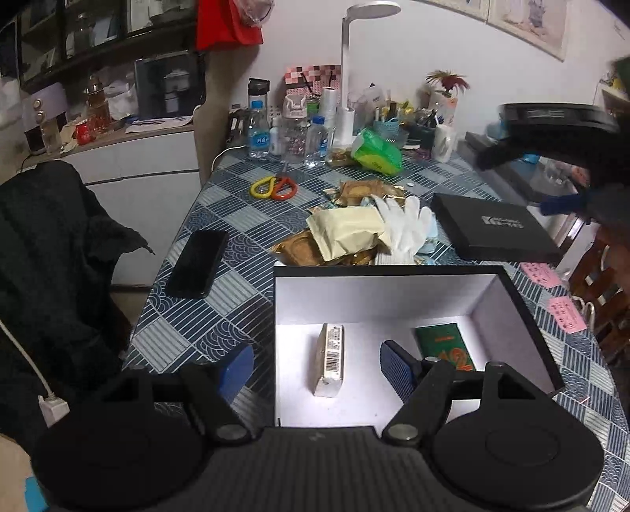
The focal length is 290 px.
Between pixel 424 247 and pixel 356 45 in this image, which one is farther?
pixel 356 45

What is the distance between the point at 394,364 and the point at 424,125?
1.043m

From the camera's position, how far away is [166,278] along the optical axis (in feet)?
1.502

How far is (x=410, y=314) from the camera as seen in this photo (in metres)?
0.411

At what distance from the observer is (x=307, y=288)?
0.353 meters

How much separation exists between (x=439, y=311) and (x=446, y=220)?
27.3 centimetres

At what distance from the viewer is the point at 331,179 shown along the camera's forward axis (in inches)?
28.76

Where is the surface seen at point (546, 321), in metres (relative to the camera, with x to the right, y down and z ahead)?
(0.444, 0.088, 0.433)

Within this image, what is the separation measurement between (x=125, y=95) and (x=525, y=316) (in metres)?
1.356

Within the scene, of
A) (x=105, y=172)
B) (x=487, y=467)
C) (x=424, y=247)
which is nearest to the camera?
(x=487, y=467)

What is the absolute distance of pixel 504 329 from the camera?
13.59 inches

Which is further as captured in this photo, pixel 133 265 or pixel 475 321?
pixel 133 265

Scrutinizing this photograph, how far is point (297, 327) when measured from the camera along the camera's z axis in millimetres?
402

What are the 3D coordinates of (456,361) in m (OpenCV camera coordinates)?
(0.192, 0.116, 0.358)

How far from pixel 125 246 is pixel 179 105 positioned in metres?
0.592

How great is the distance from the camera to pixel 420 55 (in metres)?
0.881

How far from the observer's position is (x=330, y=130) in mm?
780

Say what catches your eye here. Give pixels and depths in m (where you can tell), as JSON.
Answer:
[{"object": "bench", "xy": [221, 315], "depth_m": 0.415}, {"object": "dark glass-door cabinet", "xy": [79, 31]}, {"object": "open black box", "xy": [512, 299], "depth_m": 0.333}, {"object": "white carton", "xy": [332, 360], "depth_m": 0.311}]
